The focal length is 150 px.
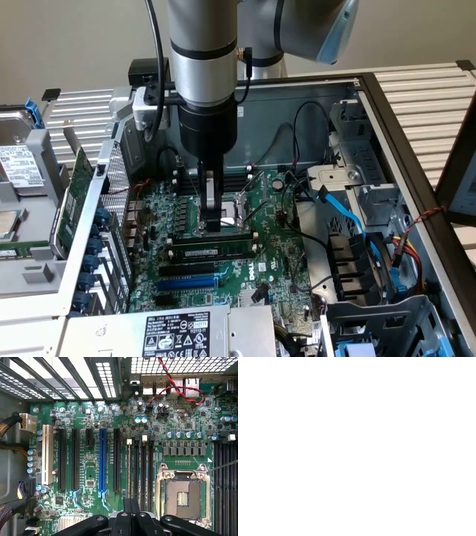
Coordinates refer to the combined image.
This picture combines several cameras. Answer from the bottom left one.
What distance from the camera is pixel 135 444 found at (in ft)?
0.67

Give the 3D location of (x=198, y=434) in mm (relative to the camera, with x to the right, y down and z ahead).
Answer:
(112, -19, 203)

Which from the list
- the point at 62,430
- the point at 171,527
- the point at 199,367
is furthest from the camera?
the point at 62,430

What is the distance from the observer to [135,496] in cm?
21.3

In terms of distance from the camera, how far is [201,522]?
0.21m

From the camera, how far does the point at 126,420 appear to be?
8.57 inches

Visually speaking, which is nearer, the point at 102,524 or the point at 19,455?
the point at 102,524

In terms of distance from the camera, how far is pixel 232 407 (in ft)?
0.69

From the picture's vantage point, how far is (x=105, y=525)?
0.09 meters

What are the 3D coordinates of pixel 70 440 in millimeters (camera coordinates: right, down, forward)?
(-73, -11, 222)

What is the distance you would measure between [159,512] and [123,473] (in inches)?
3.00

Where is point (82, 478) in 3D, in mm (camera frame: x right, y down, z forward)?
(-55, 46, 220)

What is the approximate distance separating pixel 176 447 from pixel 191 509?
0.09 metres

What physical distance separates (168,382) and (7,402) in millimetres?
217

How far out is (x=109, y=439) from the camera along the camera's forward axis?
0.22 meters

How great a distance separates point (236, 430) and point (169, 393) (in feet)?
0.37

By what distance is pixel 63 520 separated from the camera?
0.21 m

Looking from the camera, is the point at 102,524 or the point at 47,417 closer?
the point at 102,524

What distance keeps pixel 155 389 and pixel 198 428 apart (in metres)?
0.09

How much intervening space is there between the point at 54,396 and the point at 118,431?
4.15 inches

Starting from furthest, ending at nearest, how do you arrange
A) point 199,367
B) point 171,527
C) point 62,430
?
point 62,430 > point 199,367 > point 171,527

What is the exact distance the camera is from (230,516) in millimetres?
205

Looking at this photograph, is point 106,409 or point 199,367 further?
point 106,409
